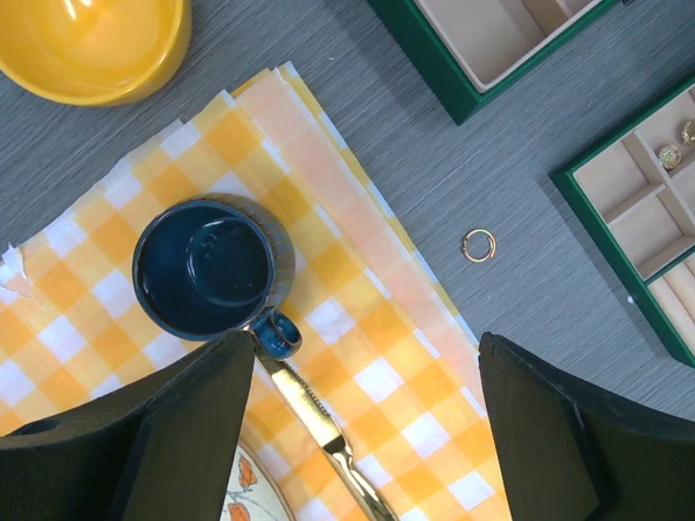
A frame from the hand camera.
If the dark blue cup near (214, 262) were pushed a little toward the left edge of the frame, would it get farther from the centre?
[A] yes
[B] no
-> [A] yes
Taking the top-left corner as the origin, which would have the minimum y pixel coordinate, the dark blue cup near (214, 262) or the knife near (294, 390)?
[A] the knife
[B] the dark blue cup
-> [B] the dark blue cup
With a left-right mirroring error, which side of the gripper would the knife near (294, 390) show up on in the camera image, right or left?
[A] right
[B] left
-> [A] right
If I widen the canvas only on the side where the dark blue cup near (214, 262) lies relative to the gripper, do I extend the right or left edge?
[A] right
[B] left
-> [B] left
